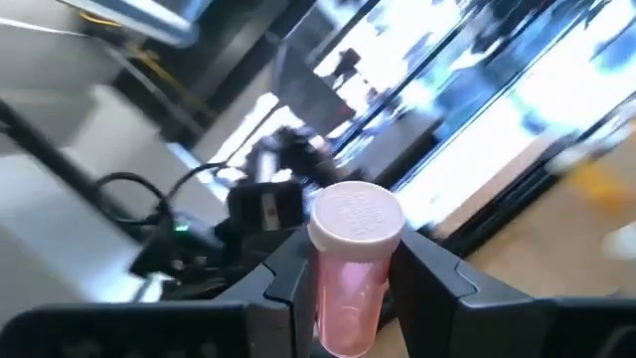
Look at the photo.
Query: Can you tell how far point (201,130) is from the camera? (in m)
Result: approx. 3.425 metres
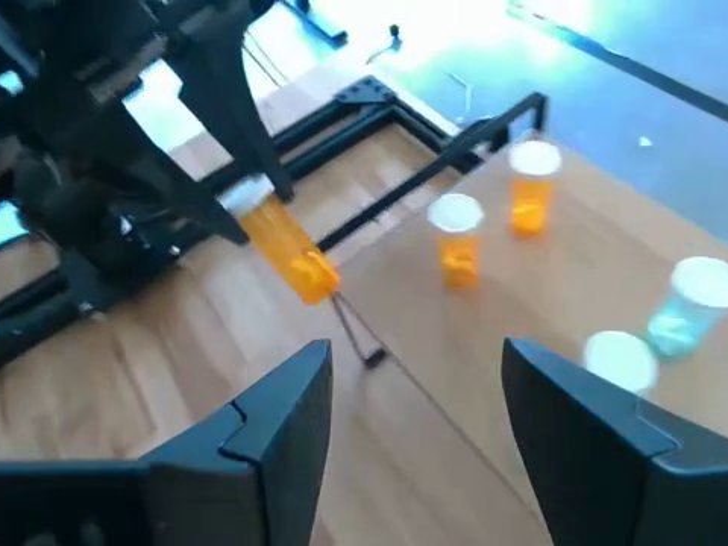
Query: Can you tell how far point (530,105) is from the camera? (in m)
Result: approx. 0.336 metres
